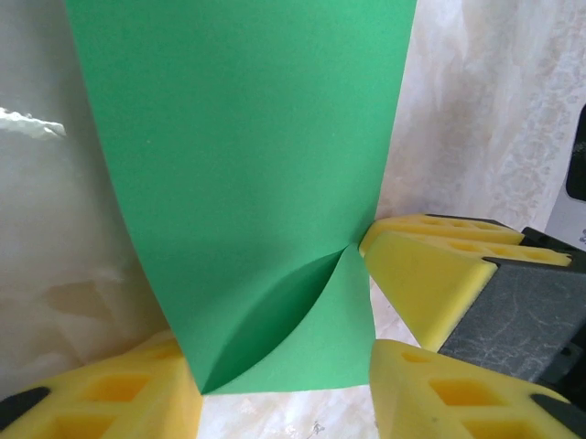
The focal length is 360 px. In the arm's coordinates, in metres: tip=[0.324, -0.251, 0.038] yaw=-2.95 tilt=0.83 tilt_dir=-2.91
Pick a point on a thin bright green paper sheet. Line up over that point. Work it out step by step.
Thin bright green paper sheet: pixel (244, 112)
Spot straight below the gripper: (258, 331)
Gap right in the picture ≈ 0.001 m
Gap up in the picture ≈ 0.059 m
Picture right, in the arm's axes = (cos(yaw), sin(yaw)) = (cos(-2.95), sin(-2.95)) = (-0.982, -0.190)
Picture up, in the arm's axes = (-sin(yaw), cos(yaw)) = (0.190, -0.982)
Move = gap right × picture right + gap up × picture up = 0.001 × (-0.982, -0.190) + 0.059 × (0.190, -0.982) = (0.010, -0.058) m
Goal = tip + move = (0.324, -0.251) + (0.010, -0.058) = (0.334, -0.309) m
Distance to move = √(0.010² + (-0.058)²) = 0.059 m
Lined up before moving (within 0.02 m)? 0.059 ≥ 0.02, so no
